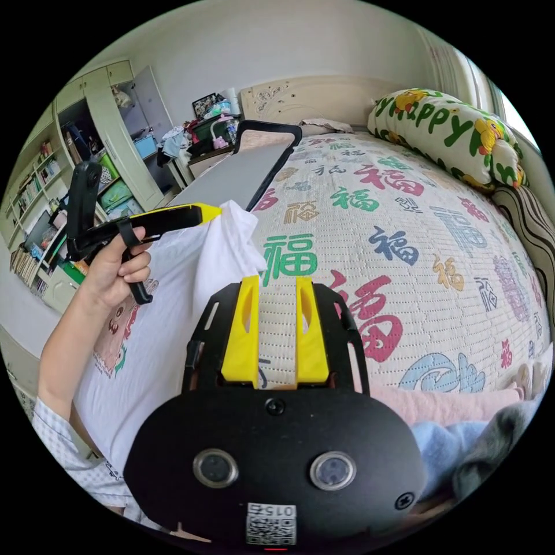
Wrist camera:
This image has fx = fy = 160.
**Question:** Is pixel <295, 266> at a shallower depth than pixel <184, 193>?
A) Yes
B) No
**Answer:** A)

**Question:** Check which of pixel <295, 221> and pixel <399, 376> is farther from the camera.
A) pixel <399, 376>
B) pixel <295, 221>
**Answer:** B)

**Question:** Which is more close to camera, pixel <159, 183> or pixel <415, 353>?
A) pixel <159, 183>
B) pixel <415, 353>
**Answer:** B)

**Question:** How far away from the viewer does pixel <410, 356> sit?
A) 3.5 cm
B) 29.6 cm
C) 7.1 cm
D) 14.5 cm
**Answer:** D)

